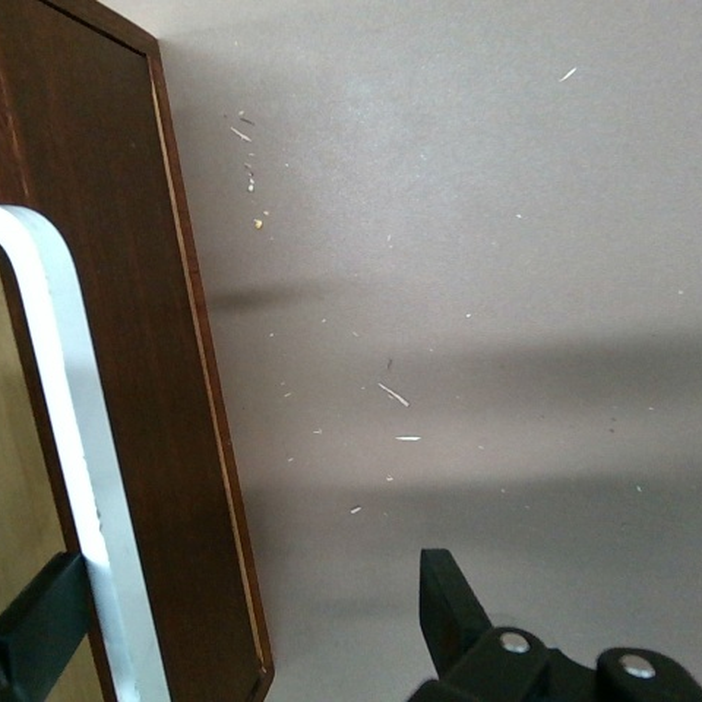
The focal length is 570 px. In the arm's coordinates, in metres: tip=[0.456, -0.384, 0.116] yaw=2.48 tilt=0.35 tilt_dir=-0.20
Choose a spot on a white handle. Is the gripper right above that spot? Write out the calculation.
White handle: pixel (38, 252)
Spot straight below the gripper: (348, 424)
Offset right in the picture ≈ -0.040 m
Offset up in the picture ≈ 0.093 m
Picture right, in the arm's axes = (cos(yaw), sin(yaw)) = (cos(2.48), sin(2.48)) = (-0.789, 0.614)
Picture up, in the arm's axes = (-sin(yaw), cos(yaw)) = (-0.614, -0.789)
Move = offset right × picture right + offset up × picture up = -0.040 × (-0.789, 0.614) + 0.093 × (-0.614, -0.789) = (-0.026, -0.098) m
New position = tip + move = (0.456, -0.384) + (-0.026, -0.098) = (0.430, -0.482) m
Length of the move = √((-0.026)² + (-0.098)²) = 0.101 m
Lined up (within 0.02 m)? 0.101 ≥ 0.02, so no
